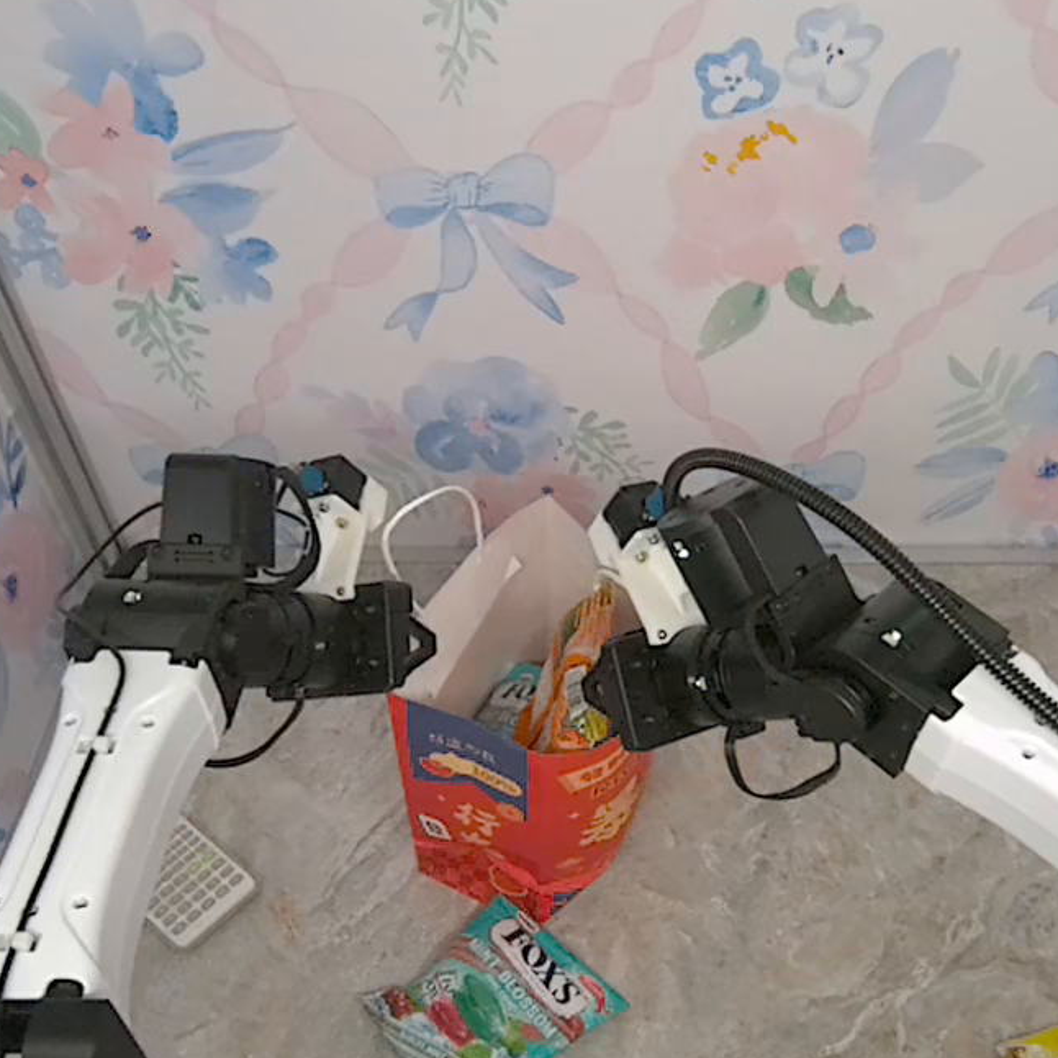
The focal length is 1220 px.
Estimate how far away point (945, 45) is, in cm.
89.5
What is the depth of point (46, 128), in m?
0.932
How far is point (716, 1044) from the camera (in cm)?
91.5
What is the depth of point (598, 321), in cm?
106.6
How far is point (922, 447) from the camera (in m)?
1.174
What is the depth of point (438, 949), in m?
0.959
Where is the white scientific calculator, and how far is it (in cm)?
(198, 881), 98.2 cm
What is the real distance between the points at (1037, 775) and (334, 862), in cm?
65.4
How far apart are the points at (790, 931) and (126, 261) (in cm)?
77.4
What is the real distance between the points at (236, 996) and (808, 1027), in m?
0.437
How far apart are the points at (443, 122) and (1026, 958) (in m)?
0.789
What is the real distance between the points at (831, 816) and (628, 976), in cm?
22.8
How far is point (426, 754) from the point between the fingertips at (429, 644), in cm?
7.6
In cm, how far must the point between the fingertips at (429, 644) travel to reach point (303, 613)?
14.2
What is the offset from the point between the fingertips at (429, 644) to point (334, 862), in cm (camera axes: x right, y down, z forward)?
-10.6, 17.5, 17.1
